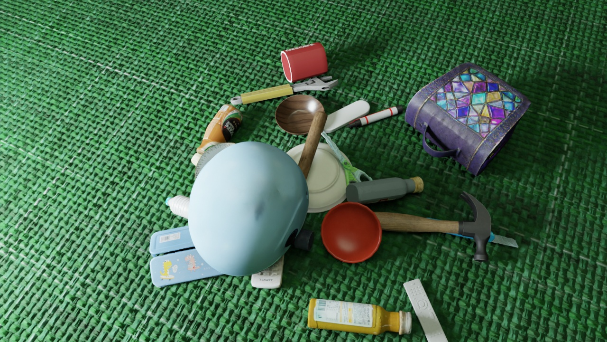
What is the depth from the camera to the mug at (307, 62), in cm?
111.9
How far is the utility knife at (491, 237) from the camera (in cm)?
89.3
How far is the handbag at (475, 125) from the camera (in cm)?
96.7
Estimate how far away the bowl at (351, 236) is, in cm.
88.1
